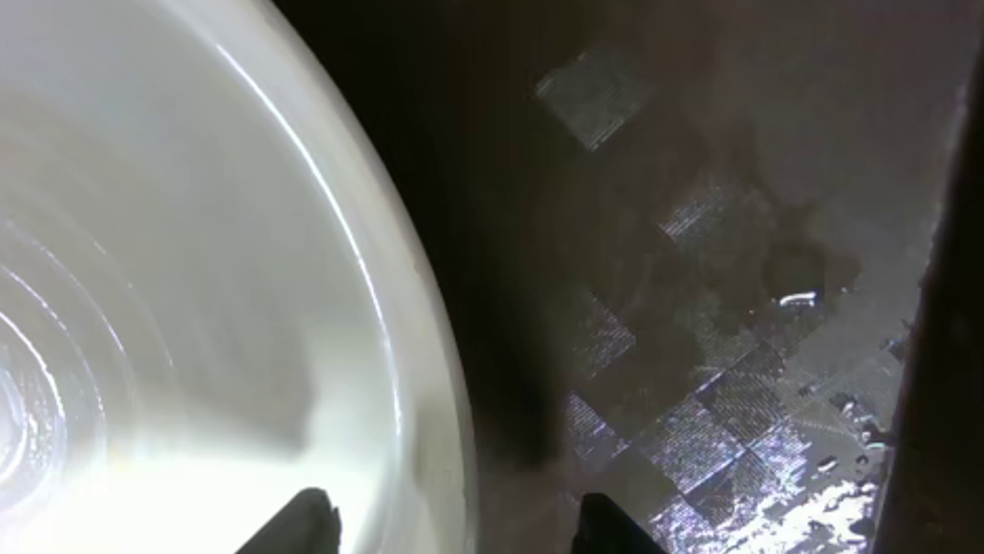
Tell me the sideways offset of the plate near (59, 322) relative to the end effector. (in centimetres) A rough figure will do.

left 6cm

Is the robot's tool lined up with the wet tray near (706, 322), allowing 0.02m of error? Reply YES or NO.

NO

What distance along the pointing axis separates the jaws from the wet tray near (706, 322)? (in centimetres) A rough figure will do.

2cm

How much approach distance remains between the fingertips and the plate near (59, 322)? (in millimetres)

24mm

